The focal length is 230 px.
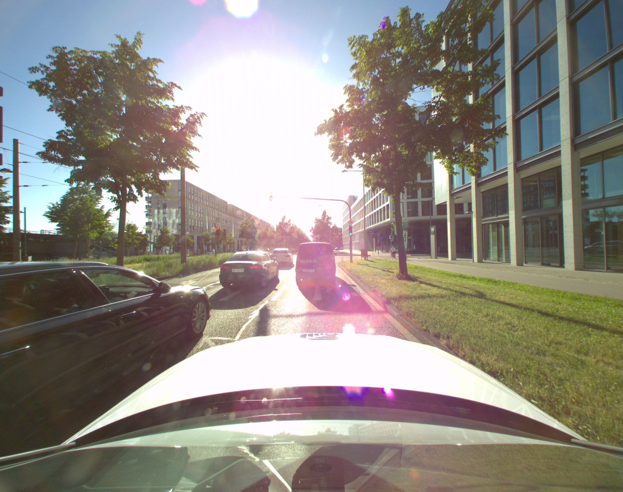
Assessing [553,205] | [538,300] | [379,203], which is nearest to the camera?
[538,300]

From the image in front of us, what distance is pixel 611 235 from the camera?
13.0 meters

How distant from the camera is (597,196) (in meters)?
14.0

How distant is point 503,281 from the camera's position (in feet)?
32.4

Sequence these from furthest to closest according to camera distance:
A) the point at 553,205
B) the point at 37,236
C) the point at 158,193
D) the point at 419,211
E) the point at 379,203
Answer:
the point at 379,203 → the point at 419,211 → the point at 37,236 → the point at 553,205 → the point at 158,193

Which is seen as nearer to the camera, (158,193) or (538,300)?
(538,300)

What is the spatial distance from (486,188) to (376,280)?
19292mm

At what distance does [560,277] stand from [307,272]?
11702mm

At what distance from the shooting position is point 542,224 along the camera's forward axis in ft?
56.0

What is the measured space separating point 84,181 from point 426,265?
71.0 ft

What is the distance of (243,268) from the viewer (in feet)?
27.4

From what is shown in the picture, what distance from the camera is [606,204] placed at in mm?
13072

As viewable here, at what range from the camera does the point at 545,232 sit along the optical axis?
1692 cm

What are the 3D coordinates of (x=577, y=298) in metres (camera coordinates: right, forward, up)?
(7.26, 6.46, -1.49)

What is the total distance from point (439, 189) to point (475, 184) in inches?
323

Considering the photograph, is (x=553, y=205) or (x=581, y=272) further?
(x=553, y=205)

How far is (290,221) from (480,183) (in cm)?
4957

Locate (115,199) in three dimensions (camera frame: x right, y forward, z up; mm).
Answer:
(-9078, 10549, 2001)

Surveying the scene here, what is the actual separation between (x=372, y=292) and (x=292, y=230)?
58.2 metres

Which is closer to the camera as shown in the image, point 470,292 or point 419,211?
point 470,292

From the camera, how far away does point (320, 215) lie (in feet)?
215

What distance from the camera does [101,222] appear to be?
19.8 m

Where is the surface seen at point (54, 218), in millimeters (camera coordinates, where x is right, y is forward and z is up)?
(-32507, 29033, 3156)
